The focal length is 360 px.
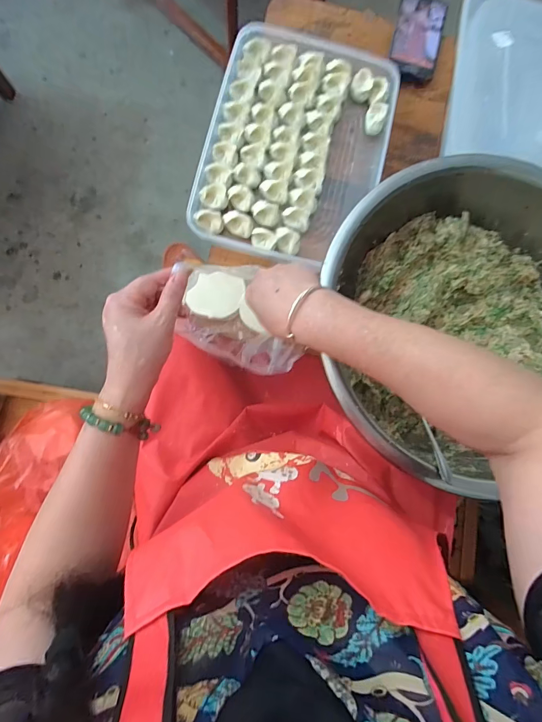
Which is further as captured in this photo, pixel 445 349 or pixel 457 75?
pixel 457 75

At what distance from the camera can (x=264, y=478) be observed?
0.350 meters

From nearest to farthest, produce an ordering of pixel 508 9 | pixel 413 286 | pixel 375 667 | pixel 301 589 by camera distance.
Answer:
pixel 375 667 < pixel 301 589 < pixel 413 286 < pixel 508 9

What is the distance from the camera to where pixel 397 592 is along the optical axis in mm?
217

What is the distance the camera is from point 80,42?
115.7 cm

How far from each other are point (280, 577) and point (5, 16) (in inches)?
70.49

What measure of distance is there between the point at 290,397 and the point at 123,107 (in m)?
1.116

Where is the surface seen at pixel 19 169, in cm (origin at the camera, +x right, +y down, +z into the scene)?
(-73.5, -55.9, 106.1)

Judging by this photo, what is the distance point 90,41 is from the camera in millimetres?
1165

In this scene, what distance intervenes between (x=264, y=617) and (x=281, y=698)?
41 millimetres

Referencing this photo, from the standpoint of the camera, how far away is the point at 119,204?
42.75 inches

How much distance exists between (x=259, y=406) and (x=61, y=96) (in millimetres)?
1198

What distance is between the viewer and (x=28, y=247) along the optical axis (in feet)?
3.441

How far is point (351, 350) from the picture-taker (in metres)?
0.323

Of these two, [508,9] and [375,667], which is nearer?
[375,667]

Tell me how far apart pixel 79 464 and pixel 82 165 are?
1.100 meters

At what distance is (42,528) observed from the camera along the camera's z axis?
1.047 feet

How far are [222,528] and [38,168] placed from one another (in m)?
1.256

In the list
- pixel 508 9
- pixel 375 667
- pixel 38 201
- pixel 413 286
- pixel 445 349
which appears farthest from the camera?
pixel 38 201

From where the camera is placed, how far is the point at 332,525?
292 mm

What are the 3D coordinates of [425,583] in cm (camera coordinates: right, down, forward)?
(9.7, 13.9, 22.8)

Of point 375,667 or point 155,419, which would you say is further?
point 155,419

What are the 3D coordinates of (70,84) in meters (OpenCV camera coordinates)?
(-0.617, -0.852, 1.120)
